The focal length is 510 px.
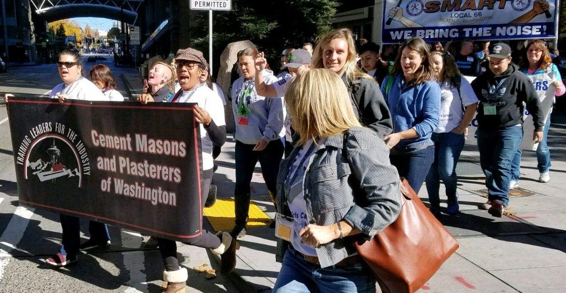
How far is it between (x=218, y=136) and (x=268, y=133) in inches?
47.0

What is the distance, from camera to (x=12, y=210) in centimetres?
600

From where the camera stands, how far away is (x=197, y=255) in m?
4.61

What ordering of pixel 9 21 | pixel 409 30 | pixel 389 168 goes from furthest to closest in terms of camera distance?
pixel 9 21, pixel 409 30, pixel 389 168

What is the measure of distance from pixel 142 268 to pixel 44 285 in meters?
0.76

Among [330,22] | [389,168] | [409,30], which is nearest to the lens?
[389,168]

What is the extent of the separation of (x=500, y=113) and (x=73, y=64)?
4179mm

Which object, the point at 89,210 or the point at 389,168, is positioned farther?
the point at 89,210

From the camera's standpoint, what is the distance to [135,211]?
3.75 m

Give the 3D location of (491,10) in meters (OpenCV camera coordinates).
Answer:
(3.49, -2.27, 8.61)

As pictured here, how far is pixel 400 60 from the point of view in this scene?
4164 millimetres

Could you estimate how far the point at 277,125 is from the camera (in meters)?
4.65

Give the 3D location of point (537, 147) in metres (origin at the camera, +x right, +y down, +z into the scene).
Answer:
(3.39, 0.02, 6.84)

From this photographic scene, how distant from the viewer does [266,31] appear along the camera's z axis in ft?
49.6

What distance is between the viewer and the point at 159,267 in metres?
4.39

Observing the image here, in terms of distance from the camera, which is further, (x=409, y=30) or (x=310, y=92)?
(x=409, y=30)

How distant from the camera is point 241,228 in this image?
16.0 feet

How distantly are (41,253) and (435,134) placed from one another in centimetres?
408

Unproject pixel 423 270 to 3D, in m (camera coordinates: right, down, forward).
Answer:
(0.59, 0.51, 2.14)

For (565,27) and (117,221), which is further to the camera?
(565,27)

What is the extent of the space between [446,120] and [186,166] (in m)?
3.05

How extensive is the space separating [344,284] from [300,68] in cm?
233

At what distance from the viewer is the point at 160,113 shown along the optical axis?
11.4 feet
